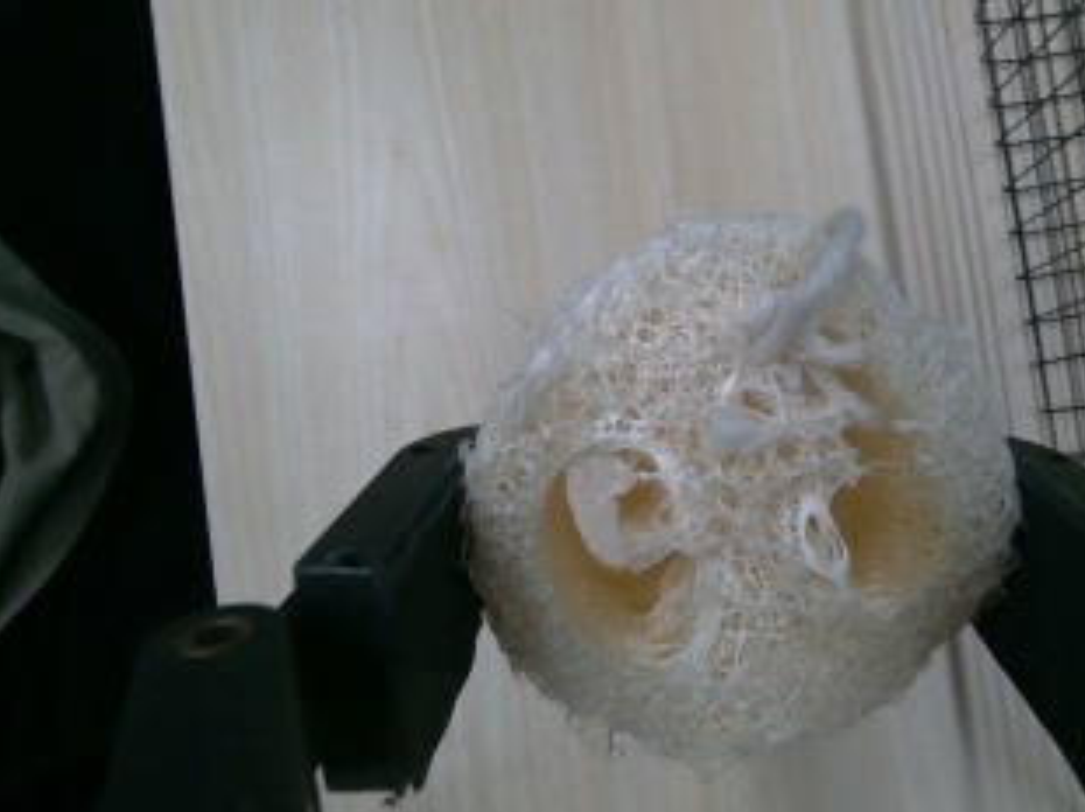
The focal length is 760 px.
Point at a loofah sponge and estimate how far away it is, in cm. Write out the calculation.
Pixel: (740, 491)
Edge pixels: (522, 669), (935, 323)
Apparent size = √((935 - 522)² + (669 - 323)²) = 539 px
Real size ≈ 5.3 cm
Depth = focal length · real size / apparent size = 760 · 5.3 / 539 = 7.5 cm
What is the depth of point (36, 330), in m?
0.306
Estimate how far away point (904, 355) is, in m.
0.067
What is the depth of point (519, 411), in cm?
6.9
